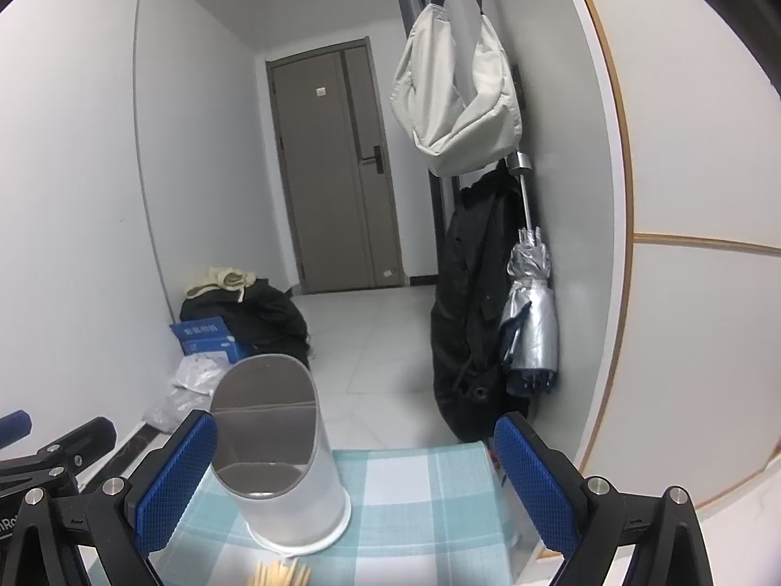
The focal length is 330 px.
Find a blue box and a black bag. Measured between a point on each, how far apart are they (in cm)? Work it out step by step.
Blue box: pixel (198, 335), depth ≈ 131.5 cm
Black bag: pixel (267, 324), depth ≈ 138.5 cm
Difference across the image ≈ 30.4 cm
Depth difference = 138.5 − 131.5 = 7.0 cm
Total distance = √(difference across the image² + depth difference²) = √(30.4² + 7.0²) = 31.2 cm
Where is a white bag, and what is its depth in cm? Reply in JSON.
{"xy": [458, 136], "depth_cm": 37.5}
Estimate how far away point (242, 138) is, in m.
1.968
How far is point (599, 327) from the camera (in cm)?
27.9
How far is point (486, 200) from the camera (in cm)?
43.9
